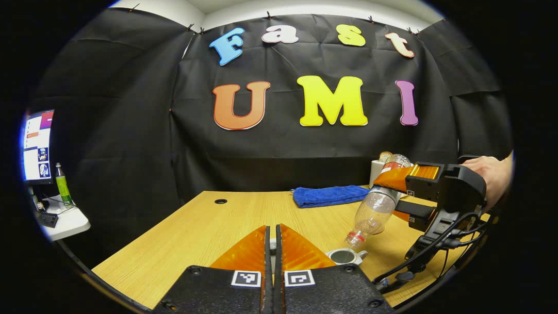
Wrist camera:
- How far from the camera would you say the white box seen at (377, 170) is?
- 63.9 centimetres
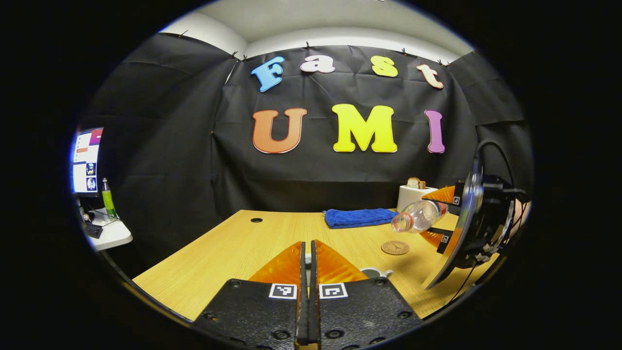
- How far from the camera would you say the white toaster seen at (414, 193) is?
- 55.6 centimetres
